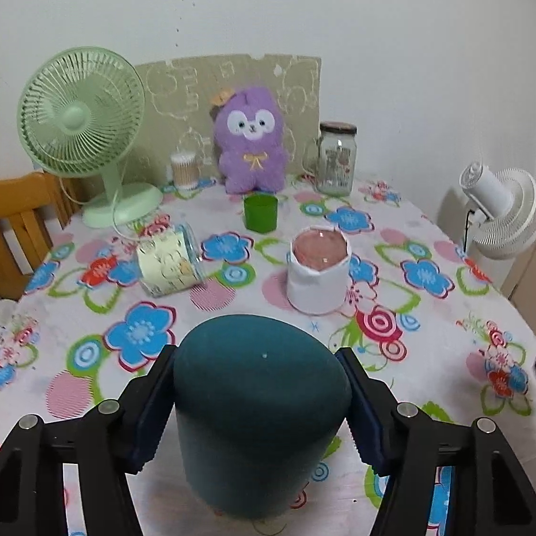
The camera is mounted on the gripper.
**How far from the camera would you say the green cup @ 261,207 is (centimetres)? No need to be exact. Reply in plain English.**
In camera coordinates, the green cup @ 261,207 has a depth of 42 centimetres.

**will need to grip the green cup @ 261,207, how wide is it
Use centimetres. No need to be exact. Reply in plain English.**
The real width of the green cup @ 261,207 is roughly 5 centimetres.

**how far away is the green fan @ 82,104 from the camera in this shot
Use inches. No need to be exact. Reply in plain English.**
In camera coordinates, the green fan @ 82,104 has a depth of 12 inches.

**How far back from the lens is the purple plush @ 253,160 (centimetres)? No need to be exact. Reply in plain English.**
The purple plush @ 253,160 lies at roughly 52 centimetres from the camera.

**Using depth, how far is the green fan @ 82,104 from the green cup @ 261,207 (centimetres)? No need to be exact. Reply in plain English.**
In the real scene, the green fan @ 82,104 and the green cup @ 261,207 are separated by 31 centimetres, point to point.

